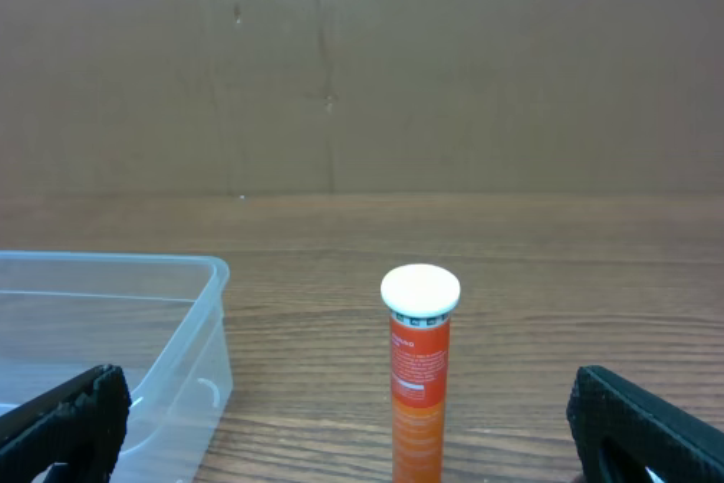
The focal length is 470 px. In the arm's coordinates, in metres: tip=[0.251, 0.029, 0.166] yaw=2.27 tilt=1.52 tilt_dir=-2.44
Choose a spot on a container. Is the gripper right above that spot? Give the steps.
Container: pixel (6, 319)
Going straight down, the gripper lands: below the picture
Error right in the picture: about -0.275 m
Error up in the picture: about 0.218 m
Picture right, in the arm's axes = (cos(yaw), sin(yaw)) = (cos(2.27), sin(2.27)) = (-0.644, 0.765)
Picture up, in the arm's axes = (-sin(yaw), cos(yaw)) = (-0.765, -0.644)
Move = error right * picture right + error up * picture up = -0.275 * (-0.644, 0.765) + 0.218 * (-0.765, -0.644) = (0.010, -0.351) m
New position = tip + move = (0.251, 0.029) + (0.010, -0.351) = (0.261, -0.322) m
Distance to move = sqrt(0.010^2 + (-0.351)^2) = 0.351 m
Lined up (within 0.02 m)? 0.351 >= 0.02, so no
